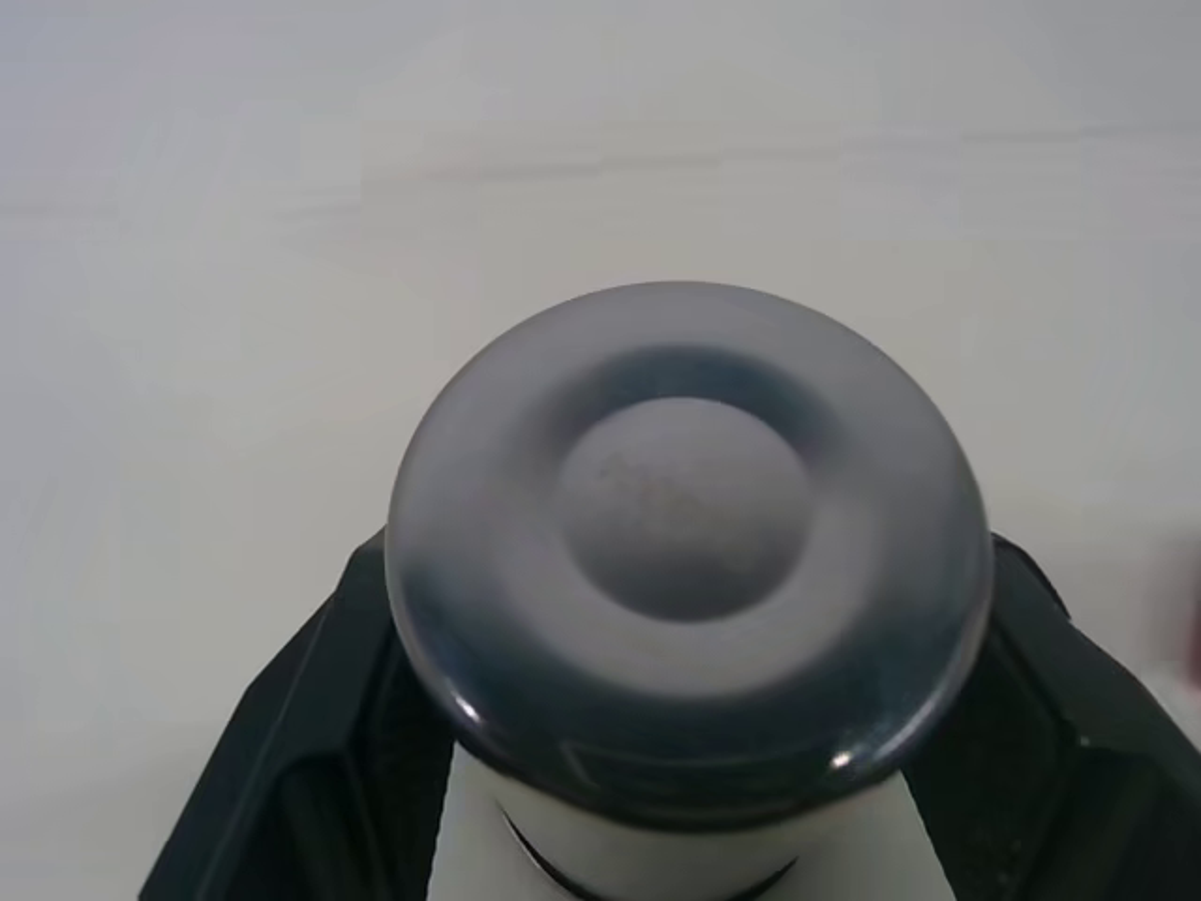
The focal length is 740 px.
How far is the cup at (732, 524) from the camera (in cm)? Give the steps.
Real size: about 5.0 cm
Opposite edges: (472, 754), (904, 373)
Apparent size = sqrt((904 - 472)^2 + (754 - 373)^2) = 576 px
Distance from the camera = focal length * real size / apparent size = 740 * 5.0 / 576 = 6.4 cm
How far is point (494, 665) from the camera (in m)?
0.057
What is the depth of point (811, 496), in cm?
6.2
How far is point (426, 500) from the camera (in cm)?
6.2
